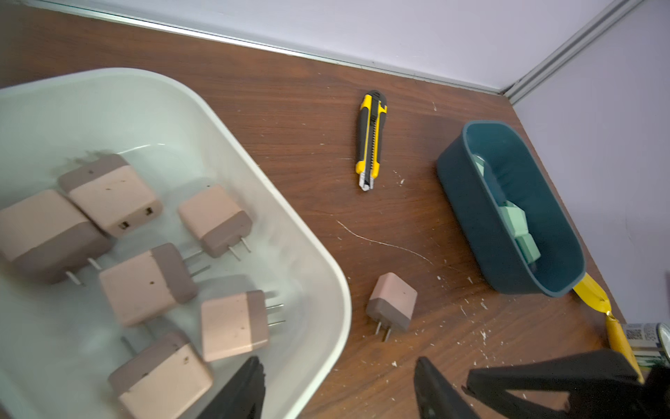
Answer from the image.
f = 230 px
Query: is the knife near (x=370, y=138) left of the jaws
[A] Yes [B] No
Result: B
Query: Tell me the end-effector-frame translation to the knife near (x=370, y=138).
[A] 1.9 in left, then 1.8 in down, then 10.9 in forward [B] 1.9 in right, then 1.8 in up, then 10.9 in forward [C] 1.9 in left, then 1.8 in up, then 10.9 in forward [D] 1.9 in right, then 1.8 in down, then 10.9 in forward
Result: B
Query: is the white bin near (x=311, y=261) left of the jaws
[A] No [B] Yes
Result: B
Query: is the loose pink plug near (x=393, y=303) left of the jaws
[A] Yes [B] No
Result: B
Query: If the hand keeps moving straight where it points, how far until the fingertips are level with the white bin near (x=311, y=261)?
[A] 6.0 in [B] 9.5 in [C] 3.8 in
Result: C
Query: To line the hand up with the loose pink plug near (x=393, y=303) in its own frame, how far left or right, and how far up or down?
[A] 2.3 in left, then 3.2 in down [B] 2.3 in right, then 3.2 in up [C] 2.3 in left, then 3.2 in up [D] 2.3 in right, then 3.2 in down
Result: D
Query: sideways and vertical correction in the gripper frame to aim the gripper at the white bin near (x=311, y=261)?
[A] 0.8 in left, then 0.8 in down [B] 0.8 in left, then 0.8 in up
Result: A
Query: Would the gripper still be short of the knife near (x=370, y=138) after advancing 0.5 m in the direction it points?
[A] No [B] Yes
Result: A
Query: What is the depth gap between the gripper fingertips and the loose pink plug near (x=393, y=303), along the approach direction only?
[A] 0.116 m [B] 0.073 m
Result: A
